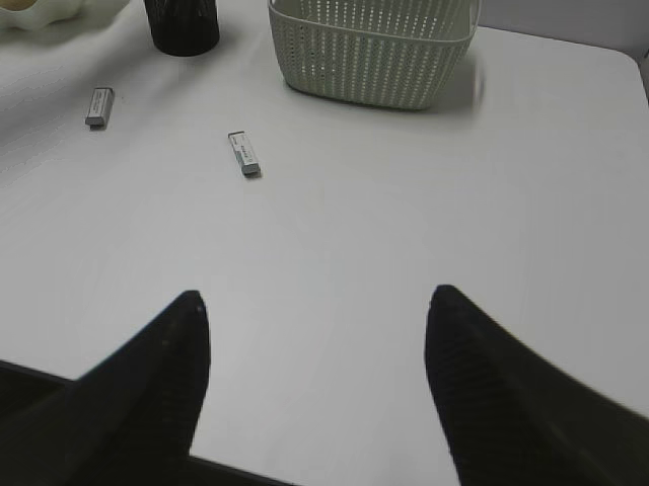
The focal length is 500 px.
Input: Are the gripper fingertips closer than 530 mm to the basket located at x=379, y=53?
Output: Yes
